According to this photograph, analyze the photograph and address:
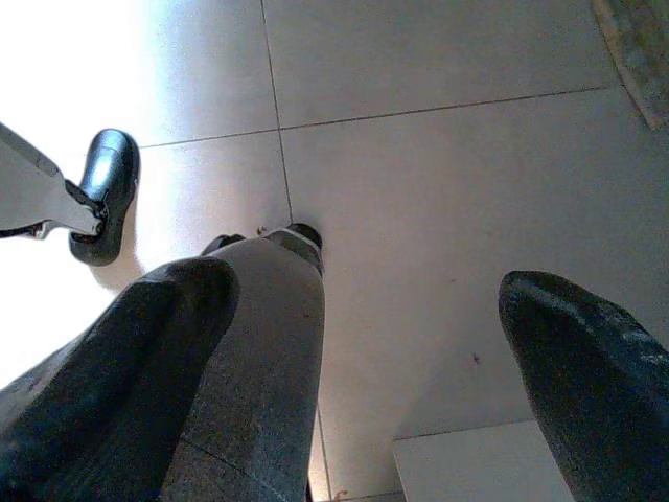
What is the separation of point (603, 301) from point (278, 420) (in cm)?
8.0

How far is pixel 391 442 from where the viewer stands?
0.642m

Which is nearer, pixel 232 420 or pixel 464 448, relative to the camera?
pixel 232 420

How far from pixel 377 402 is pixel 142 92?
553 mm

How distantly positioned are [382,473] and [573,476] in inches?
25.61

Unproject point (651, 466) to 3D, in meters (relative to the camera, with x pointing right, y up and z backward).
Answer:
(0.044, -0.031, -0.059)

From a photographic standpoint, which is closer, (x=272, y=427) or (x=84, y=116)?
(x=272, y=427)

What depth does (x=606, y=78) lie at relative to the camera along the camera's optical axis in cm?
59.0

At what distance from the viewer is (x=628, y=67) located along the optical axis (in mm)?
590

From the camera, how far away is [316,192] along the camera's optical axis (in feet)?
1.942

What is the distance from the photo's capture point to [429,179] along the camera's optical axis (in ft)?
1.944

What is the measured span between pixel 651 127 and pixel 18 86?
0.878m

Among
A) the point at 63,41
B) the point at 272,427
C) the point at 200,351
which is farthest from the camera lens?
the point at 63,41

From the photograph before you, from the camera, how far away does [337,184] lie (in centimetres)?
59.1

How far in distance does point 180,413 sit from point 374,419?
0.613 meters

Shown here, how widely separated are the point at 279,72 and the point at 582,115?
427 millimetres

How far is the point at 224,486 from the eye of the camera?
83mm

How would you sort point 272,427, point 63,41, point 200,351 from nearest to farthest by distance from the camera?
point 200,351, point 272,427, point 63,41

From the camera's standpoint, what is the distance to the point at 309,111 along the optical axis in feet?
1.903

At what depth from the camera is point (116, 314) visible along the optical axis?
67 millimetres

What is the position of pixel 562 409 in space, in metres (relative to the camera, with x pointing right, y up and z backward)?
(0.042, -0.030, -0.078)

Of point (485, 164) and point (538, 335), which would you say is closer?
point (538, 335)

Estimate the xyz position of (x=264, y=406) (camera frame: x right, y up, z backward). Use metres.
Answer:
(-0.018, -0.041, -0.107)
